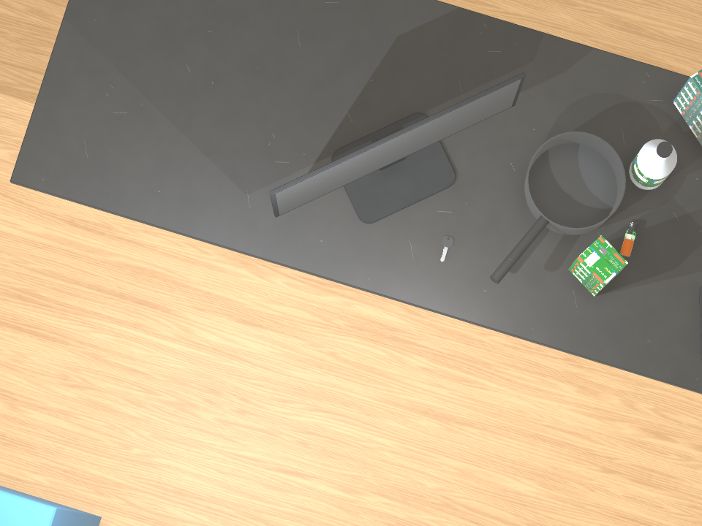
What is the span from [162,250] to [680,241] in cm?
133.7

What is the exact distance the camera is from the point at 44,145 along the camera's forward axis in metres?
5.479

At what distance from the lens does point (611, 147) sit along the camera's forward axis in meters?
5.363

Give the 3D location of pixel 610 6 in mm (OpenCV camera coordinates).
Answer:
(611, -604, 6261)

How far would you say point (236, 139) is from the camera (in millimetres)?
5481

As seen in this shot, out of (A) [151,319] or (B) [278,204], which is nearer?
(B) [278,204]

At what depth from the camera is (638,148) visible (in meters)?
5.479

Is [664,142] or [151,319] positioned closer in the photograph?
[664,142]

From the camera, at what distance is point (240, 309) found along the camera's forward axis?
6.179 meters

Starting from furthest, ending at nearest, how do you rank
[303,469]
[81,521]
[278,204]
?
[303,469] → [81,521] → [278,204]

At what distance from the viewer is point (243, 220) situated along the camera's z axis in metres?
5.461

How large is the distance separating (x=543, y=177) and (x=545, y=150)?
57 mm

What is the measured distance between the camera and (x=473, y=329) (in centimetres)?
617.4

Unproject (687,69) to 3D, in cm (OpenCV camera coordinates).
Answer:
(79.1, -45.4, 624.4)

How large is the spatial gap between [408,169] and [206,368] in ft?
3.089

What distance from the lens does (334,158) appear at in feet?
17.934

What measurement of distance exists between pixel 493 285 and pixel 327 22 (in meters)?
0.645
